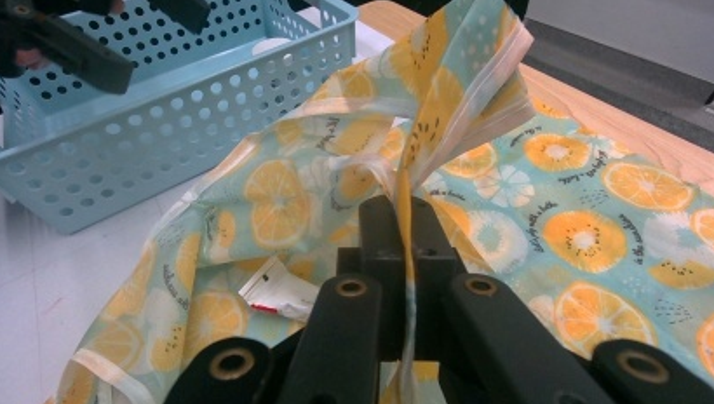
How far from the camera would you say the surface at <378, 277> is (cm)? Tell me briefly.
Estimated at 8 centimetres.
what depth is the surface at <75, 255> at
Report lengths in cm. Tell me briefly.
About 27 centimetres from the camera.
From the camera's point of view, which is nearer: the surface at <505, 220> or the surface at <195, 256>? Answer in a sentence.
It looks like the surface at <195, 256> is nearer.
Q: distance between the surface at <195, 256> and the surface at <378, 277> (cm)? Answer in a sentence.
I get 18 centimetres.
How much farther away does the surface at <533, 133> sit than the surface at <598, 288> (cm)? Answer in a sentence.
That's about 9 centimetres.
How far is the surface at <643, 14> from where the picture was taken (cm)? Tell me briefly.
About 129 centimetres from the camera.
Q: distance between the surface at <533, 133> and the surface at <643, 14> (cm)? Tell me briefly.
Just about 142 centimetres.
how far the surface at <505, 220> from the surface at <598, 288>
Report lengths in cm. Answer in a sentence.
It comes to 7 centimetres.
